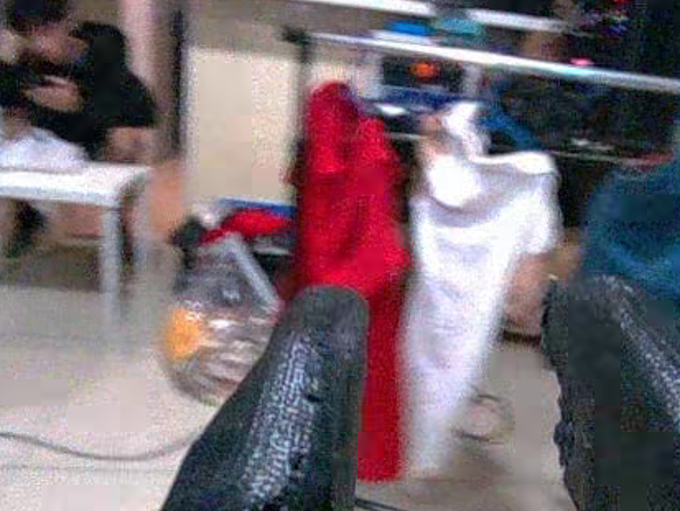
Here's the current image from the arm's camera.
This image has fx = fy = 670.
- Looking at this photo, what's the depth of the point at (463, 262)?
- About 0.961 m.
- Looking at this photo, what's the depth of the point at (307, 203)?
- About 1.042 m.
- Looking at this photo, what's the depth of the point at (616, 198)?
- About 0.950 m.
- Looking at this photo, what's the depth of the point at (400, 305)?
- About 1.058 m.
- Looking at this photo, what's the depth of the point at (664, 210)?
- About 0.881 m.
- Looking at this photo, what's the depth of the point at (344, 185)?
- About 0.968 m.
